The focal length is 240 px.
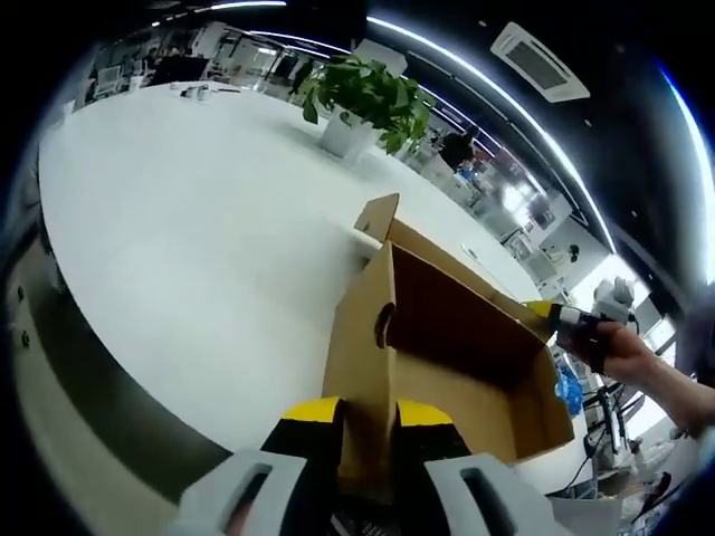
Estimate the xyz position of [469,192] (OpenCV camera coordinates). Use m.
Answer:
(1.356, -1.313, 2.736)

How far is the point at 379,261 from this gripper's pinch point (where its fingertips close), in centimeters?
8.5

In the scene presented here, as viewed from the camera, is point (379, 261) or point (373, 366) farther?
point (379, 261)

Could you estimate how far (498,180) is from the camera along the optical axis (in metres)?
2.621

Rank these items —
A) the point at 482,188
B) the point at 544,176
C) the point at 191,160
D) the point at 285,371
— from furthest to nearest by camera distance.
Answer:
the point at 544,176
the point at 482,188
the point at 191,160
the point at 285,371

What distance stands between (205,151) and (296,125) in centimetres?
44.5

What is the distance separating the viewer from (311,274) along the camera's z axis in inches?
9.46

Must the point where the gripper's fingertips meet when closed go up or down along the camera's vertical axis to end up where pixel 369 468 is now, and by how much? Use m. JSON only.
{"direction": "down", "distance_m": 0.024}

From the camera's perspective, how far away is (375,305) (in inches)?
5.46

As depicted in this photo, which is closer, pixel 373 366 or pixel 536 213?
pixel 373 366

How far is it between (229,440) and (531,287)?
123.2 centimetres

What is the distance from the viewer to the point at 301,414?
0.086 meters

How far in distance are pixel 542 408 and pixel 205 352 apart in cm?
36.5

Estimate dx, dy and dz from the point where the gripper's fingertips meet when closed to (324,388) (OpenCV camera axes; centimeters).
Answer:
(-3.0, 2.3, 4.1)

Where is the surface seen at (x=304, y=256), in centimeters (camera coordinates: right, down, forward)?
(-7.0, -3.8, 25.1)

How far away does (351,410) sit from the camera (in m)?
0.113

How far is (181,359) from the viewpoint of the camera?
0.119 meters

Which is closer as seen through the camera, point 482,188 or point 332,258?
point 332,258

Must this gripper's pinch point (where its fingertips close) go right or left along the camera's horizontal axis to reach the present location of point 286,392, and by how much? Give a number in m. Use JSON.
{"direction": "left", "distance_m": 0.056}

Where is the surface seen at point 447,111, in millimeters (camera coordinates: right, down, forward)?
(1910, -4335, 4198)

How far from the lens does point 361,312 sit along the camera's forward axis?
15.4 cm

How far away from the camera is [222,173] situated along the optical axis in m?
0.262

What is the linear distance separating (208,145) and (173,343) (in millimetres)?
370

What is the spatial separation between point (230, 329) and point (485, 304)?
9.08 inches

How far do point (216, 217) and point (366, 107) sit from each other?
0.421 meters

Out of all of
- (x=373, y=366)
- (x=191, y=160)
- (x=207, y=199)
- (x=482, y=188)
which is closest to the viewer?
(x=373, y=366)

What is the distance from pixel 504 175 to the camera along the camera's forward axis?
2551 mm
